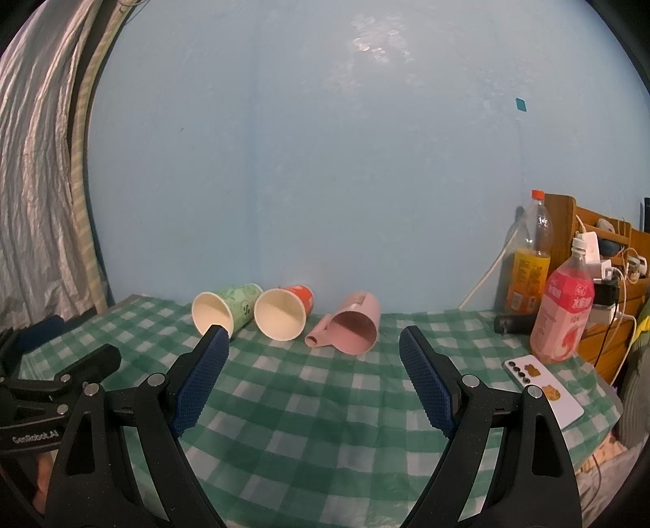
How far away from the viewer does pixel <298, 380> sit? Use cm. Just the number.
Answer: 27.9
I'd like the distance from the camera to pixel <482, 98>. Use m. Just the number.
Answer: 0.295
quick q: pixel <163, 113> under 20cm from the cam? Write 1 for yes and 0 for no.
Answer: 0
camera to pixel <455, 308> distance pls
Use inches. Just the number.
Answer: 17.7
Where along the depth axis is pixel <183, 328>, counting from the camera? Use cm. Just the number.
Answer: 37.7
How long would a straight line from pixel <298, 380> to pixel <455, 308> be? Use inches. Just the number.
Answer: 13.9
